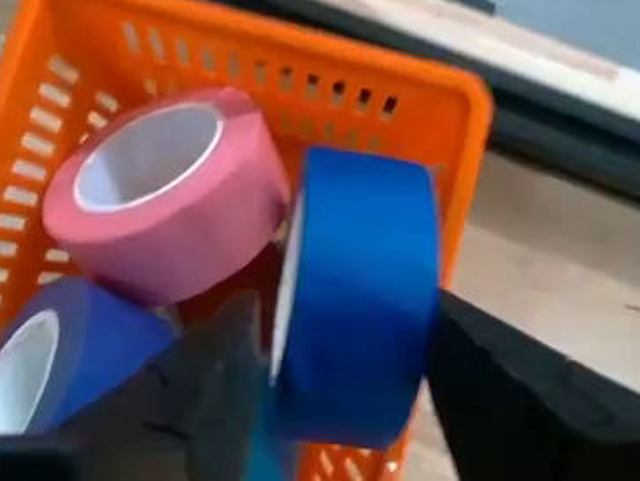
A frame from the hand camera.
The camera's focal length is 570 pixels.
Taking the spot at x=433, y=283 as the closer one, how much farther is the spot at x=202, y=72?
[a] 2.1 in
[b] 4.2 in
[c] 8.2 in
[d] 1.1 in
[a] 2.1 in
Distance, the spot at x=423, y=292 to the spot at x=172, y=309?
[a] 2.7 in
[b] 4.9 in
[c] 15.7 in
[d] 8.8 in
[a] 2.7 in
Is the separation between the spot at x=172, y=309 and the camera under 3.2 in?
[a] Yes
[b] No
[b] No
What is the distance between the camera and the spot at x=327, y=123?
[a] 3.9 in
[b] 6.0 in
[b] 6.0 in
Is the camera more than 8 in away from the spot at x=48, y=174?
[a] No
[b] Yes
[a] No
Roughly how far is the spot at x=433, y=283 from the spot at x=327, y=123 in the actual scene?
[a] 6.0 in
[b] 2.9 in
[b] 2.9 in
